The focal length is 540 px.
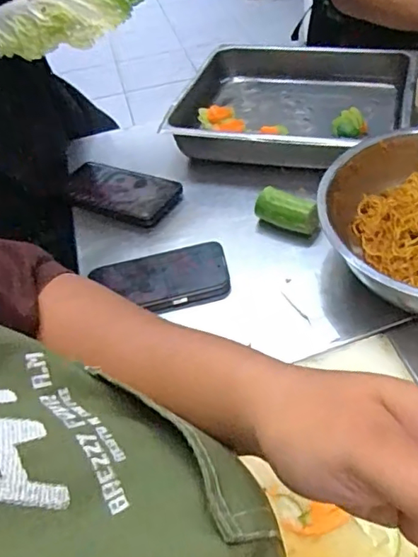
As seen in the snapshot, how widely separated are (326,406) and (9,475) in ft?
0.335

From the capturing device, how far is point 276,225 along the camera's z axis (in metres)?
0.627

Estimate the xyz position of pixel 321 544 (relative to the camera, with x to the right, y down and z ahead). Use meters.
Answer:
(0.082, 0.187, 0.402)

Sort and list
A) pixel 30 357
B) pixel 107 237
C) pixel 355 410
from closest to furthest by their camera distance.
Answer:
pixel 355 410
pixel 30 357
pixel 107 237

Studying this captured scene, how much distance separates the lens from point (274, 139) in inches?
26.09

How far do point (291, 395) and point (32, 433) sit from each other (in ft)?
0.292

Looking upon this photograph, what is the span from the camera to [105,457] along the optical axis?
0.659ft

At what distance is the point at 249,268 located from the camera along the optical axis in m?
0.605

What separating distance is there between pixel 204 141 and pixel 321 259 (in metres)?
0.235

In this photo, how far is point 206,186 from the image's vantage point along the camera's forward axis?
717 millimetres

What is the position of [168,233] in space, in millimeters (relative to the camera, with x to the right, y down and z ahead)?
(-45, -57, 659)

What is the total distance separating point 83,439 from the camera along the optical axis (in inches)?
7.97

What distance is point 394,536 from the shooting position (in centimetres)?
39.4

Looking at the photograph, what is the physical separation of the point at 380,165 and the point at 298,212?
113 mm

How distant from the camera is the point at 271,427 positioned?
203mm

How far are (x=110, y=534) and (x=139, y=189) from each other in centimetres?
56.2

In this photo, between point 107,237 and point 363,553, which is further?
point 107,237

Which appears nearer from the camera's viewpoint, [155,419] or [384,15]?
[155,419]

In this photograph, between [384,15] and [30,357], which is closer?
[30,357]

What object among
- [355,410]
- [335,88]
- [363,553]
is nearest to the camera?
[355,410]

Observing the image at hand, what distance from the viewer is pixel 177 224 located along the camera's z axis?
67.1 cm

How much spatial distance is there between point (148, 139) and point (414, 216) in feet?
1.390

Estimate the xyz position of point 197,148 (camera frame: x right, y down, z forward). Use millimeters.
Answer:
(-14, -175, 713)
